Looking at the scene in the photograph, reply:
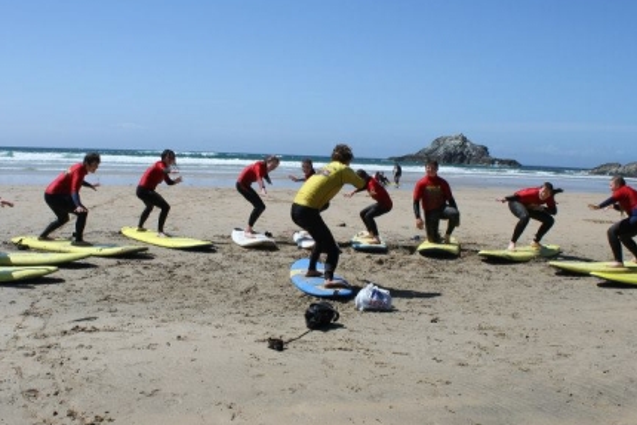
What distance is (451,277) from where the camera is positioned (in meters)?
9.82

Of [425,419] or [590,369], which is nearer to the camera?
[425,419]

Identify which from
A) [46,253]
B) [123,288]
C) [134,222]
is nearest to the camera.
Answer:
[123,288]

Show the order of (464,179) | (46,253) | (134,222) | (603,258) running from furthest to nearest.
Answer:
(464,179) → (134,222) → (603,258) → (46,253)

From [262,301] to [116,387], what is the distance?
3.23 m

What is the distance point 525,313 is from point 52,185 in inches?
298

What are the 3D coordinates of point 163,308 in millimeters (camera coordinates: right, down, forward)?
(-1670, 1040, 7306)

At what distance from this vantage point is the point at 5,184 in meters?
26.1

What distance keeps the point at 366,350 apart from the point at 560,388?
64.0 inches

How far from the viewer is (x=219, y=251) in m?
11.6

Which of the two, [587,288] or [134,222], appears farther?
[134,222]

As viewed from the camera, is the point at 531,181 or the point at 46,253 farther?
the point at 531,181

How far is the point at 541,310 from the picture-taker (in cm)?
788

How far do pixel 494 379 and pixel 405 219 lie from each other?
41.8 feet

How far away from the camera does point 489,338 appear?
6520mm

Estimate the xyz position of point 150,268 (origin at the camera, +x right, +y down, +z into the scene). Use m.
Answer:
(-2.41, 0.81, 9.71)

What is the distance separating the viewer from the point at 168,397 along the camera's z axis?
15.2ft

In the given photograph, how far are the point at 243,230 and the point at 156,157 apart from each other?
56.6m

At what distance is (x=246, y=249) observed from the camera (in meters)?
11.8

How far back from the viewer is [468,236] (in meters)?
14.8

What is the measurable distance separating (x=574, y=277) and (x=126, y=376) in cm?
721

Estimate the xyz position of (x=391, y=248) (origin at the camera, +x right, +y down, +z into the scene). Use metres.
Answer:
(1.33, 0.65, 12.43)

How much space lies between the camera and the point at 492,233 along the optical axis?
609 inches
